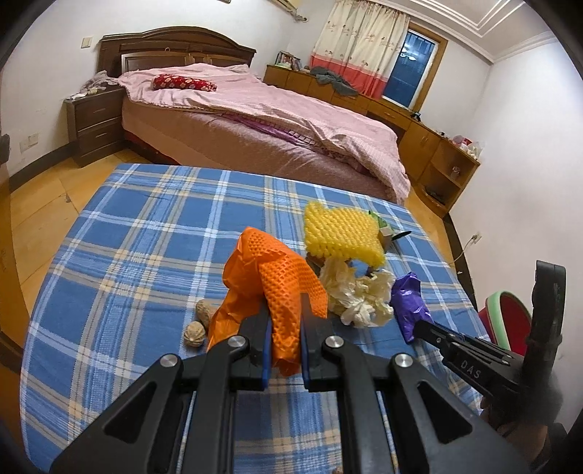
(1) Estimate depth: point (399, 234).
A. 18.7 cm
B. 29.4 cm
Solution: B
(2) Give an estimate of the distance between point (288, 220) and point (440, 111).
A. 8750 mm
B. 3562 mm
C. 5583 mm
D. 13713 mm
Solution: B
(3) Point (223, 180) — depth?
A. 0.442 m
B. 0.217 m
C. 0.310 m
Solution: C
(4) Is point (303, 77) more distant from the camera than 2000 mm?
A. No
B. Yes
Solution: B
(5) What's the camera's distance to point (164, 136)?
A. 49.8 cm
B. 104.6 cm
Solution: B
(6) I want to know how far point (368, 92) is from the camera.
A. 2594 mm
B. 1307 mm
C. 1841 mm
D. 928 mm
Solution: A
